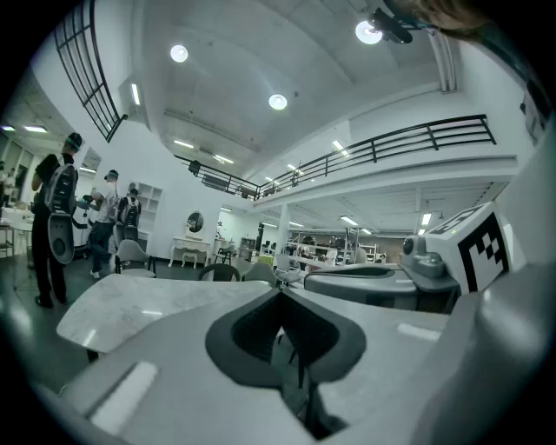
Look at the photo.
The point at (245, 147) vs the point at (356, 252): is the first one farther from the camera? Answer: yes
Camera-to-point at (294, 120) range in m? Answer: ~4.2 metres
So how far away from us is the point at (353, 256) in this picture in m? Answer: ~2.8 metres
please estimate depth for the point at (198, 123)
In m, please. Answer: ~4.7 metres
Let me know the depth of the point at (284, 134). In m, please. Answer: ~4.9 metres
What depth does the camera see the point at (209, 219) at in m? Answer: ~3.6 metres
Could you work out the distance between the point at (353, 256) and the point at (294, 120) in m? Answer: ~5.1 metres
